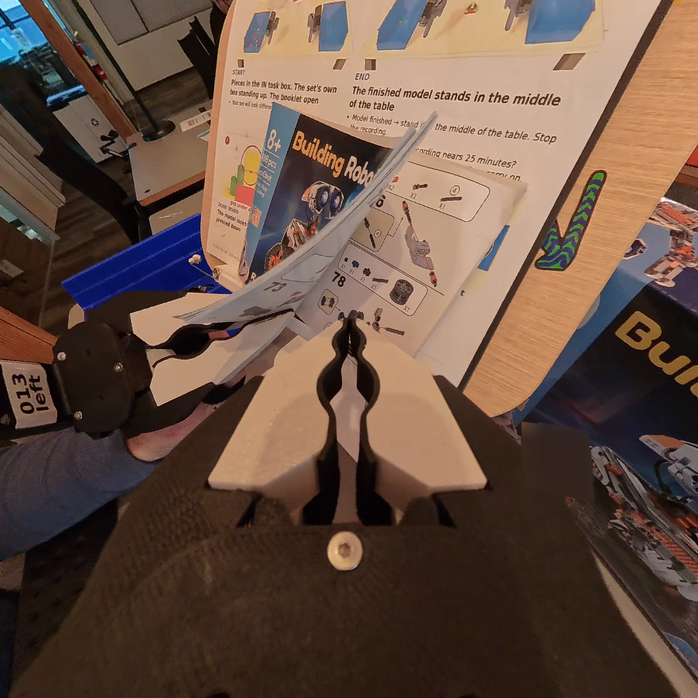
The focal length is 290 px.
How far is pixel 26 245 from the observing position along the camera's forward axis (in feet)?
9.78

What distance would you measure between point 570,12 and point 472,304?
125mm

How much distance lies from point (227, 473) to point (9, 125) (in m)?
6.57

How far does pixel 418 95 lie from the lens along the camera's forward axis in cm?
16.2

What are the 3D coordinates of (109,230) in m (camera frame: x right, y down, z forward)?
(-2.622, -1.294, 3.203)

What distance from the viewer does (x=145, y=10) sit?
4.85 m

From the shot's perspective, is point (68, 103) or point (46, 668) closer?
point (46, 668)

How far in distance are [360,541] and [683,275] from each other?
17.2 centimetres

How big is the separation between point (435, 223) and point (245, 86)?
20.9 centimetres

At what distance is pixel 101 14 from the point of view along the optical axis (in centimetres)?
463.7

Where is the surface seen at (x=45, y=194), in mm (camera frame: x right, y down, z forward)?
(-3926, -2000, 3786)

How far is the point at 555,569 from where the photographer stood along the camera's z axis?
0.05 meters

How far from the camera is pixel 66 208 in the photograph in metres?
3.86

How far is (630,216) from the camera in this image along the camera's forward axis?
0.12 meters

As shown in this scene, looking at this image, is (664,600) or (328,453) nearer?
(328,453)

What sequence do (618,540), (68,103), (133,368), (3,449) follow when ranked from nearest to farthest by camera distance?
1. (133,368)
2. (618,540)
3. (3,449)
4. (68,103)

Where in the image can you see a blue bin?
(143, 260)

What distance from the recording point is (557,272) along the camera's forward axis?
14.1 centimetres
